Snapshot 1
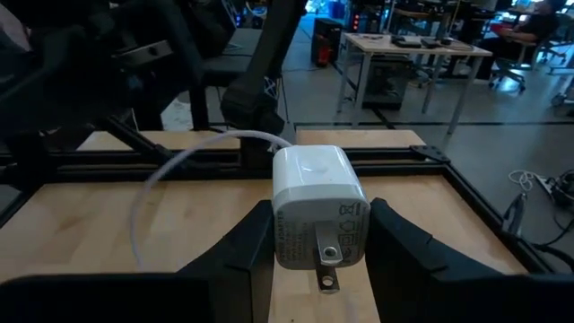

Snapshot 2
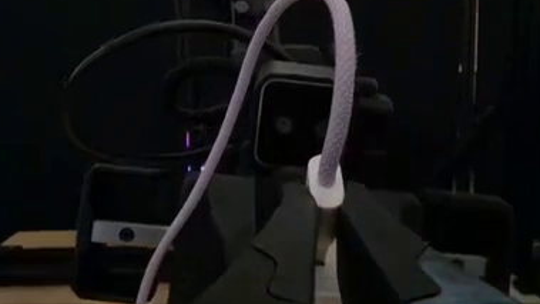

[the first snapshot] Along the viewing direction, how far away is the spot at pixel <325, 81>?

366.7 cm

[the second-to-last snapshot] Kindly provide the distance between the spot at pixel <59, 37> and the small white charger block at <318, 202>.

19.1 cm

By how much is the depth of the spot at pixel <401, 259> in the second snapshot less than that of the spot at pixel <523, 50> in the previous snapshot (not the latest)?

332.9 cm

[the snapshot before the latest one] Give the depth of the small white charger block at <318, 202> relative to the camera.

9.0 cm

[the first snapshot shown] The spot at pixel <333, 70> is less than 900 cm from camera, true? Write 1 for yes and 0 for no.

1

